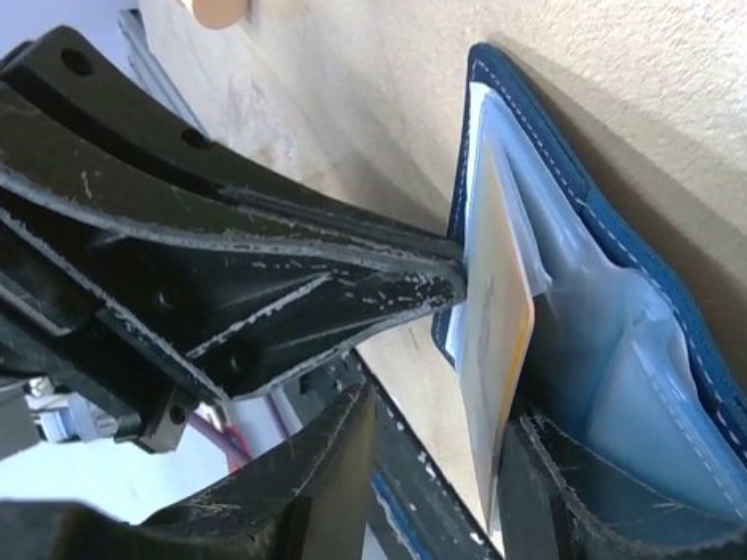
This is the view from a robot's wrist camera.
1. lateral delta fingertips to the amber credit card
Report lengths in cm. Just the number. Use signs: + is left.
-1.5
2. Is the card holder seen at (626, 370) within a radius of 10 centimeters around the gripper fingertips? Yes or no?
yes
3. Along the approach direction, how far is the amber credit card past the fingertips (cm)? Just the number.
0.8
